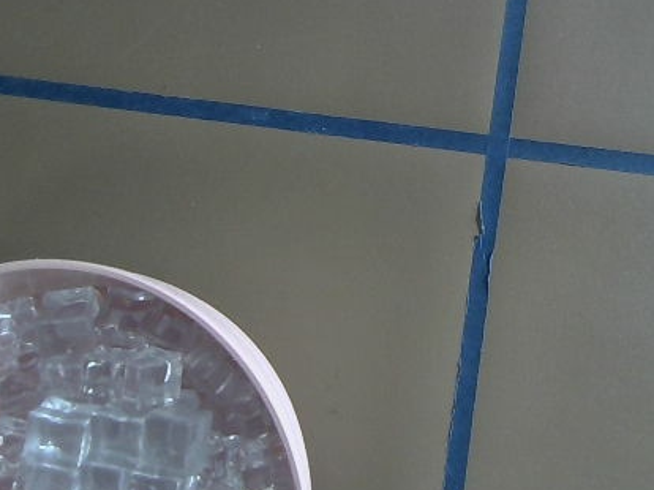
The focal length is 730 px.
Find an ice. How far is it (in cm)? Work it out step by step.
Position in the image: (152, 370)
Opposite edges: (150, 348), (150, 407)
Size in pixels = 407 − 348 = 59 px
True size ≈ 2.4 cm
Depth = focal length × true size ÷ size in pixels = 730 × 2.4 ÷ 59 = 29.7 cm
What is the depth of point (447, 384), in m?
0.358
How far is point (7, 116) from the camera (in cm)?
38.3
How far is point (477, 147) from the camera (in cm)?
36.3
